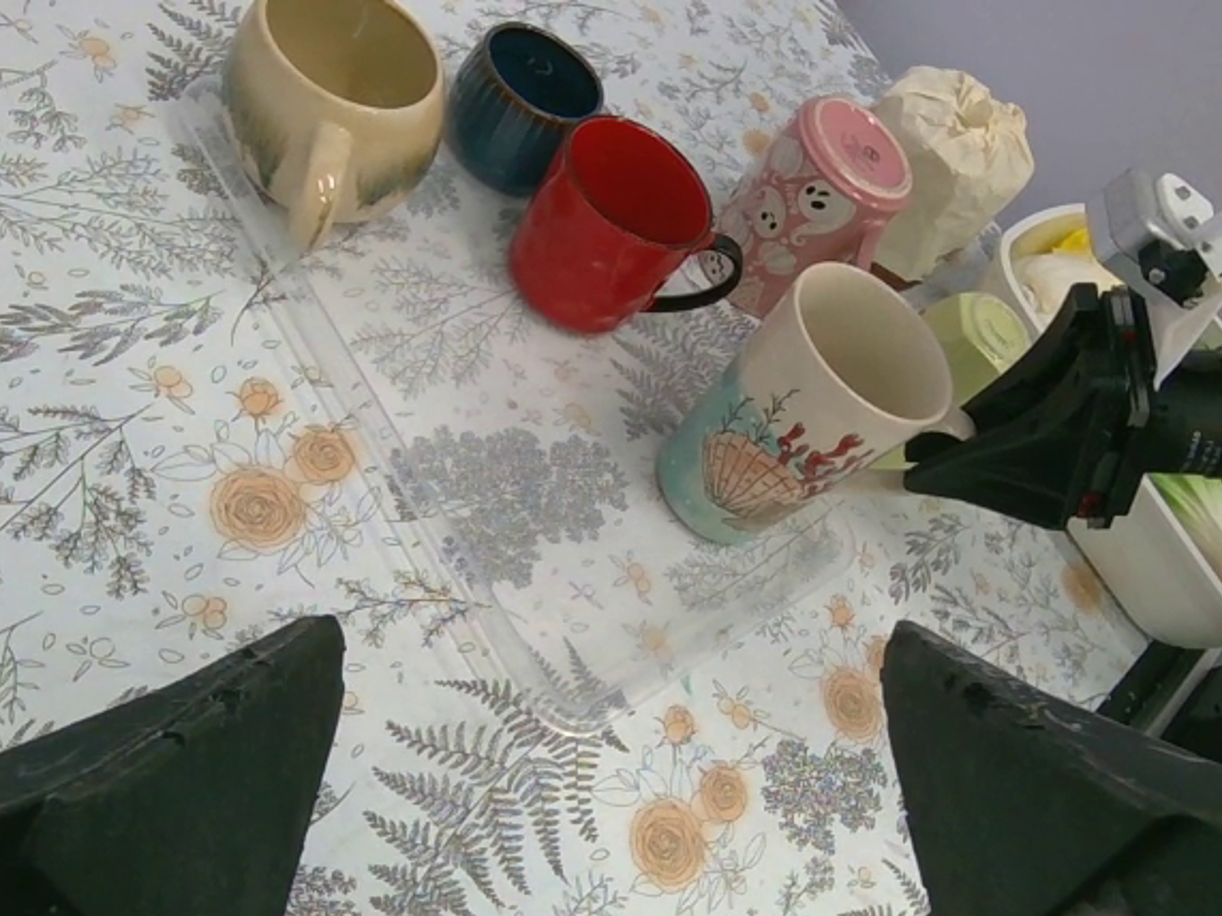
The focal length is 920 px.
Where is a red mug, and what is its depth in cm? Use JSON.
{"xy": [630, 247], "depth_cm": 46.0}
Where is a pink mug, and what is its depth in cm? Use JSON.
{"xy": [825, 191], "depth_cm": 52.9}
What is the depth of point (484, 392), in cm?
48.3
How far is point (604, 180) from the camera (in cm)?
51.5
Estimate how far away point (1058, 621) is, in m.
0.636
